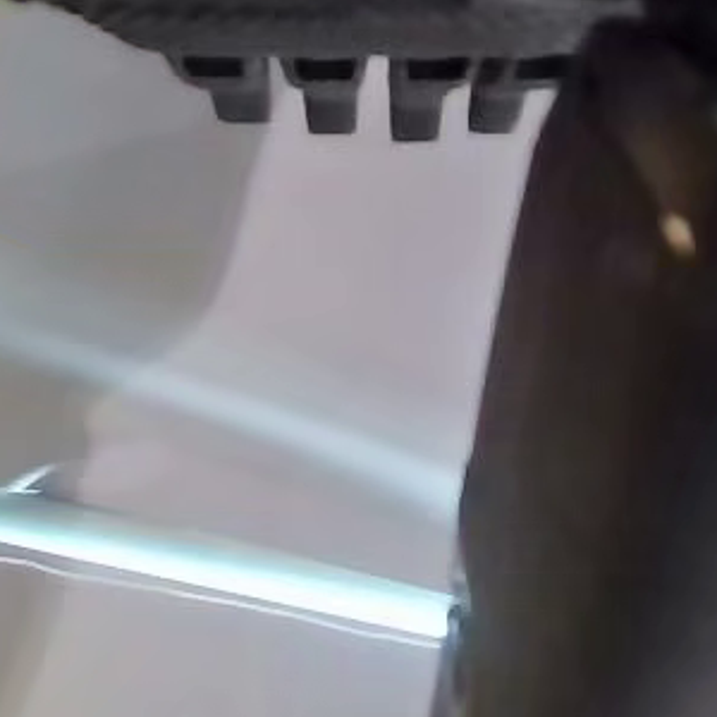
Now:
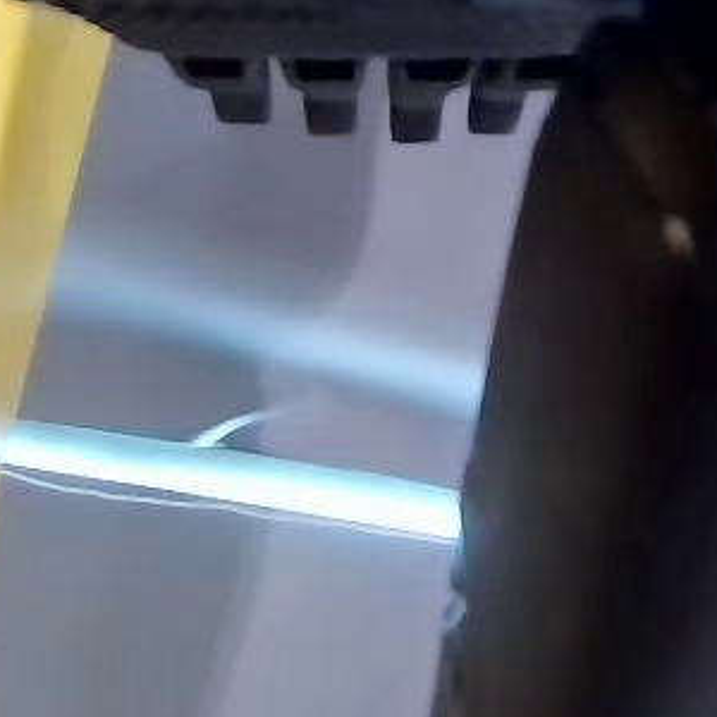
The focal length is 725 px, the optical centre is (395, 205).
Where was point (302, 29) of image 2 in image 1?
on the gripper
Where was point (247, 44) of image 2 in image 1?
on the gripper
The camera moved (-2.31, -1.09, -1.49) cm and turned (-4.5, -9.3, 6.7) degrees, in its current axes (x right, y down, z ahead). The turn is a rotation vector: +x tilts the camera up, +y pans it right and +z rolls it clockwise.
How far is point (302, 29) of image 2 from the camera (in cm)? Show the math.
Match in image 1: it moves with the camera, so can't triangulate
Estimated depth ≈ 7.6 cm
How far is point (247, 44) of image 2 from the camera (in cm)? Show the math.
Match in image 1: it moves with the camera, so can't triangulate
Estimated depth ≈ 8.0 cm
